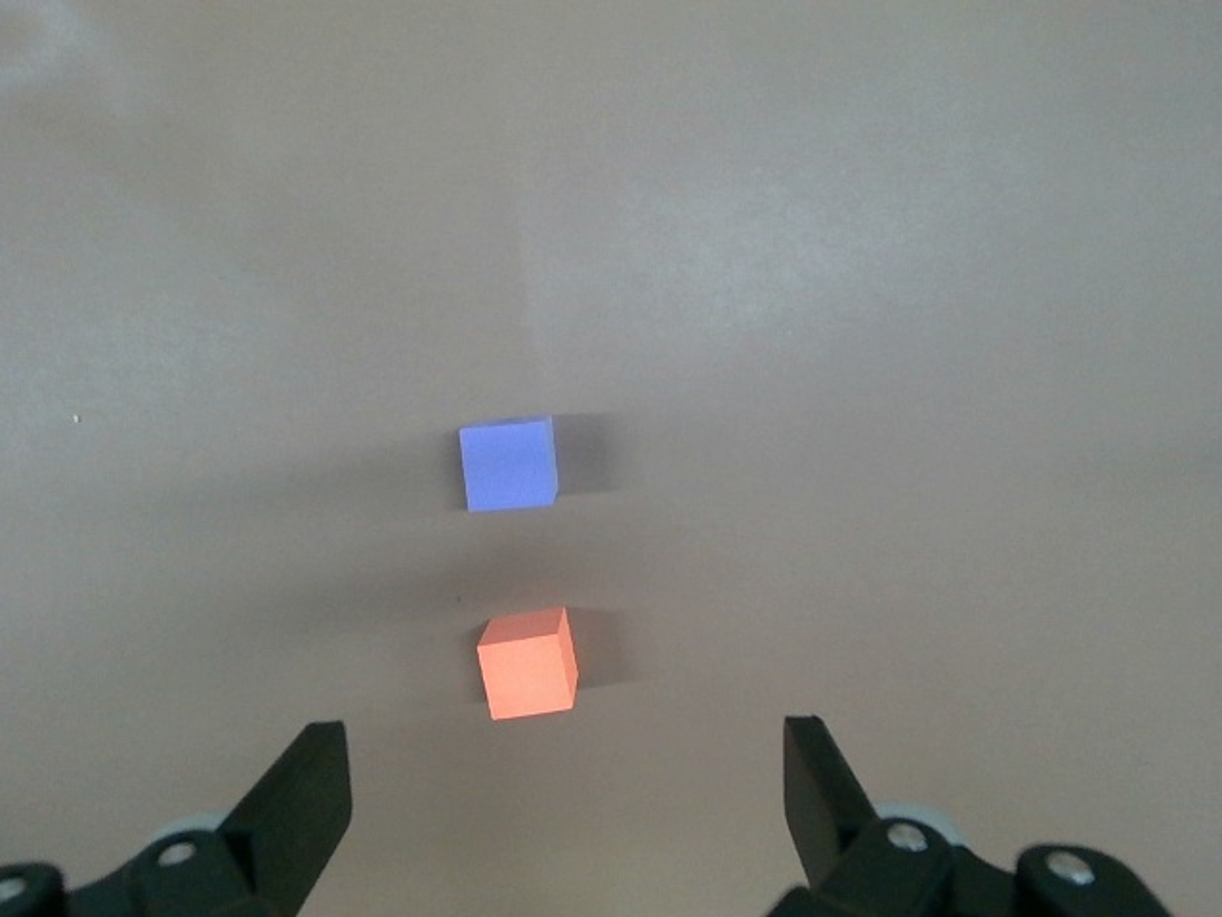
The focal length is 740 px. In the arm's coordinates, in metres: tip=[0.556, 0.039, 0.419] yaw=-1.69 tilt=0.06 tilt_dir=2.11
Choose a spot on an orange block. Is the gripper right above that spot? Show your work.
Orange block: pixel (527, 665)
Where the gripper would land: (620, 457)
Offset right in the picture ≈ -0.069 m
Offset up in the picture ≈ -0.146 m
Picture right, in the arm's axes = (cos(yaw), sin(yaw)) = (cos(-1.69), sin(-1.69)) = (-0.119, -0.993)
Picture up, in the arm's axes = (-sin(yaw), cos(yaw)) = (0.993, -0.119)
Move = offset right · picture right + offset up · picture up = -0.069 · (-0.119, -0.993) + (-0.146) · (0.993, -0.119) = (-0.137, 0.086) m
New position = tip + move = (0.556, 0.039) + (-0.137, 0.086) = (0.419, 0.125) m
Distance to move = √((-0.137)² + 0.086²) = 0.162 m
Lined up (within 0.02 m)? 0.162 ≥ 0.02, so no
